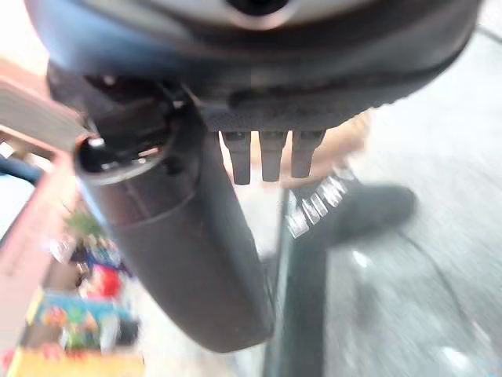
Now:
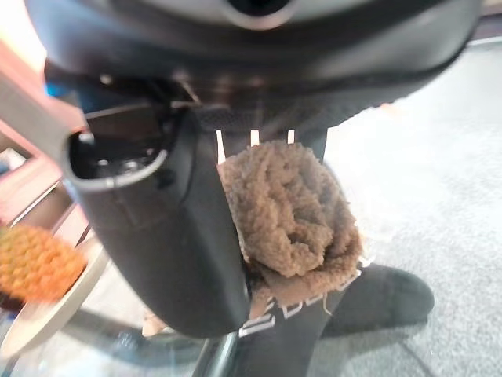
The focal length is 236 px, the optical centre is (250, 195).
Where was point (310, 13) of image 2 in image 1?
on the gripper
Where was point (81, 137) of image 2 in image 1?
on the gripper
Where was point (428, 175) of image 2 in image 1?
hidden
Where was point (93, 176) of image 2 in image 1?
on the gripper
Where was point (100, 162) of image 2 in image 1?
on the gripper
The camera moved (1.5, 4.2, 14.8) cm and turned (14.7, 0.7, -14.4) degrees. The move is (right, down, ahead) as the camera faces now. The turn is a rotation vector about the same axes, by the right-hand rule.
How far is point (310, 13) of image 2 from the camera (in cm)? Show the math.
In image 1: it moves with the camera, so can't triangulate
Depth by eye ~ 4.0 cm
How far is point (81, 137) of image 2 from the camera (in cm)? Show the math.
In image 1: it moves with the camera, so can't triangulate
Depth by eye ~ 6.0 cm
